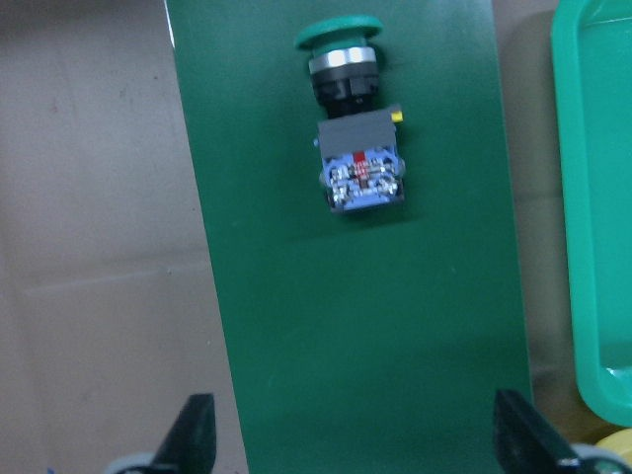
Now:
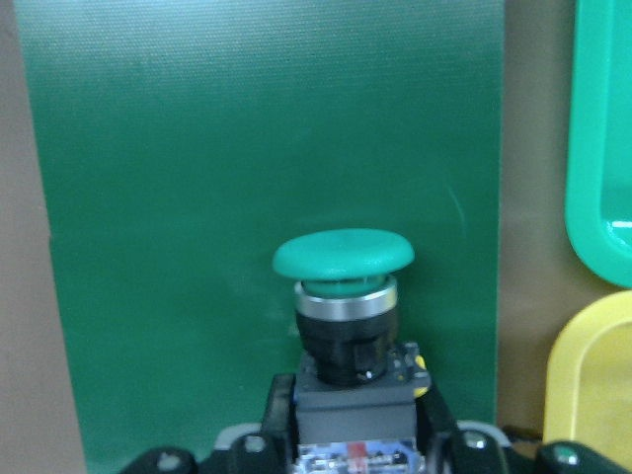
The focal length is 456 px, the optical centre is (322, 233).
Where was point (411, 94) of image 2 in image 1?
[469, 347]
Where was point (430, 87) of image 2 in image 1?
[481, 342]
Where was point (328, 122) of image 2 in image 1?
[419, 368]
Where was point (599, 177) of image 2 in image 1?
[596, 351]
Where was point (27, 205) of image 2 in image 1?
[182, 388]
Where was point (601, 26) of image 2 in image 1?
[585, 254]
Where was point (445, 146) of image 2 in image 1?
[494, 375]
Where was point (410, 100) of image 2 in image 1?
[469, 350]
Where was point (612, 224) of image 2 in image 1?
[610, 369]
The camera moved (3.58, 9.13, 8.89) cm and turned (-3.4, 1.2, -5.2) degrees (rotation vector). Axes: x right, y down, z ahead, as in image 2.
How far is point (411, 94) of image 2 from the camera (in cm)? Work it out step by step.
Match in image 1: (469, 347)
Lens distortion: small
With the camera's turn undone = (469, 347) rotated by (3.4, -1.2, 5.2) degrees = (447, 330)
Shift in y = 330 - 94 = 236 px
Pixels from centre = 330 - 233 = 97 px
Depth = (focal length × move down - pixels from centre × move ahead) / shift = (456 × 9.13 - 97 × 8.89) / 236 = (4163.28 - 862.33) / 236 = 3300.95 / 236 = 14.0 cm
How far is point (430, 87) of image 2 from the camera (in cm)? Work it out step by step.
Match in image 1: (481, 342)
Lens distortion: small
With the camera's turn undone = (481, 342) rotated by (3.4, -1.2, 5.2) degrees = (459, 326)
Shift in y = 326 - 87 = 239 px
Pixels from centre = 326 - 233 = 93 px
Depth = (focal length × move down - pixels from centre × move ahead) / shift = (456 × 9.13 - 93 × 8.89) / 239 = (4163.28 - 826.77) / 239 = 3336.51 / 239 = 14.0 cm
